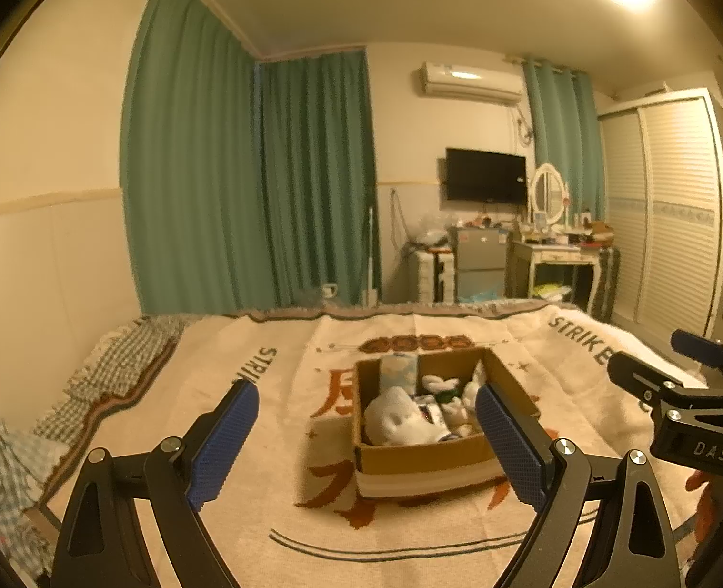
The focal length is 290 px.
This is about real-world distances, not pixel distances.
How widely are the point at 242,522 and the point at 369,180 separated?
2.363 metres

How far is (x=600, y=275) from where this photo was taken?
6.207 ft

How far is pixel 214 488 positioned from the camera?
0.229 feet

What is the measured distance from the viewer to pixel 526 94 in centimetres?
191.0

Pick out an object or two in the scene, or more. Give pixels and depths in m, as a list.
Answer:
- cardboard box (415,457): 0.262 m
- blanket-covered bed (252,507): 0.252 m
- checked cloth (124,360): 0.581 m
- tissue pack (399,368): 0.410 m
- white plush toy (395,417): 0.324 m

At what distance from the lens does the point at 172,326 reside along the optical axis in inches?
30.86

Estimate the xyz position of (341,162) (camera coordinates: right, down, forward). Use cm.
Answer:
(-16.3, -107.6, 224.4)

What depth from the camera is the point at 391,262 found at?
238.6 cm

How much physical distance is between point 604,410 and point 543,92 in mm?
2837

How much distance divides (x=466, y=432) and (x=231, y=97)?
87.49 inches

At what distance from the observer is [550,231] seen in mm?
2026

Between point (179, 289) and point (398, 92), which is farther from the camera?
point (398, 92)

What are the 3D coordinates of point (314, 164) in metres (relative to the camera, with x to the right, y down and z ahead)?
(-0.383, -1.061, 2.221)

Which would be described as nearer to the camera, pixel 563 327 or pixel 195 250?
pixel 563 327

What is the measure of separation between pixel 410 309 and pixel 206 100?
1.620 metres

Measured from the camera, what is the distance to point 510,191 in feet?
6.951

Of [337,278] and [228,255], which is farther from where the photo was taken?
[337,278]

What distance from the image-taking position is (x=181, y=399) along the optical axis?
1.403 feet
